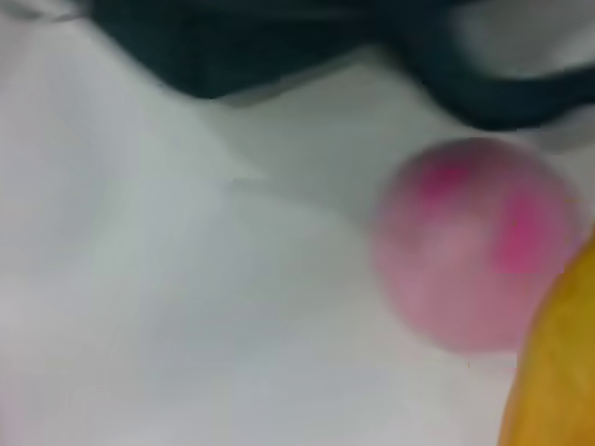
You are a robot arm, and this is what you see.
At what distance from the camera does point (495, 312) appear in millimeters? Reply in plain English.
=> From where the picture was taken, point (495, 312) is about 270 millimeters away.
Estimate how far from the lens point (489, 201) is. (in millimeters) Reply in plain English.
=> Relative to the camera, point (489, 201) sits at a depth of 265 millimeters.
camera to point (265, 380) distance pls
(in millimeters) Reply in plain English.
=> The distance from the camera to point (265, 380) is 320 millimeters.
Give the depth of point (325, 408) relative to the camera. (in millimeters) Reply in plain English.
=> The range from the camera to point (325, 408) is 312 millimeters.
